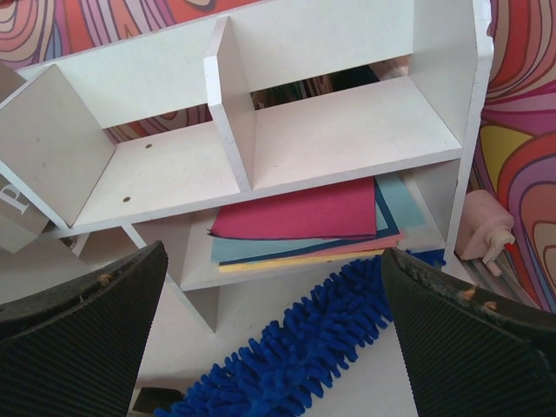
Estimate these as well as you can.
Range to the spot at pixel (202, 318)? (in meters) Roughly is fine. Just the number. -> 0.47
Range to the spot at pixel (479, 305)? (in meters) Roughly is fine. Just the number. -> 0.08
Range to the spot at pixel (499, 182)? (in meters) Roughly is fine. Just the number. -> 0.46
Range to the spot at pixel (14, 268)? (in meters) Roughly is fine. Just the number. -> 0.48
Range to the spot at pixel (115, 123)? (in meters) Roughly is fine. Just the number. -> 0.41
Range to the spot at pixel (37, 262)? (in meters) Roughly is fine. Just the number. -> 0.52
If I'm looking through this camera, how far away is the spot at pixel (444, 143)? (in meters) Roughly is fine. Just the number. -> 0.30
